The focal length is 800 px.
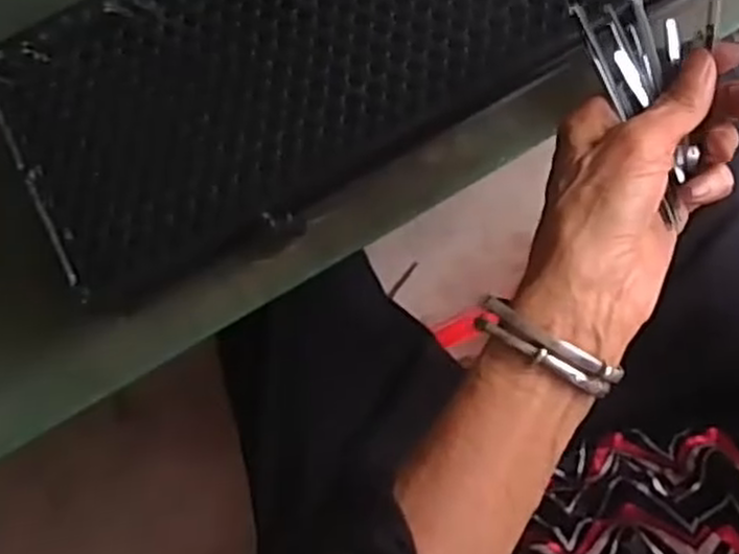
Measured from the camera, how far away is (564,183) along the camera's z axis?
12.23 inches

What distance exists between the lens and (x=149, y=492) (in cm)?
112.2

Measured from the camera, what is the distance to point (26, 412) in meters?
0.51

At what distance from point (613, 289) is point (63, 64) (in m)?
0.30

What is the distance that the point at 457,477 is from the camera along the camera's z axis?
1.022 ft

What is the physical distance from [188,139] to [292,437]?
0.696 ft

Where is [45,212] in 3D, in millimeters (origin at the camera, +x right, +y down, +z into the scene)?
(-152, -36, 440)

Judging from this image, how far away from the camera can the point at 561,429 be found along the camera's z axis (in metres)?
0.31

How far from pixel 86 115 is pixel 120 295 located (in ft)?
0.30

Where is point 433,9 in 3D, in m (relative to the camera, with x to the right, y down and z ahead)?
(0.034, -0.139, 0.403)

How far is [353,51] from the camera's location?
413 millimetres

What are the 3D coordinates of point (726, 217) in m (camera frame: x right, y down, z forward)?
(0.225, -0.036, 0.470)

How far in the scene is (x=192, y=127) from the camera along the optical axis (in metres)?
0.43

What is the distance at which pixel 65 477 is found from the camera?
1097 millimetres

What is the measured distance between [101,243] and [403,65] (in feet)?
0.57

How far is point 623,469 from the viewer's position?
44.4cm

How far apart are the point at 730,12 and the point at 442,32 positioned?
17.7cm
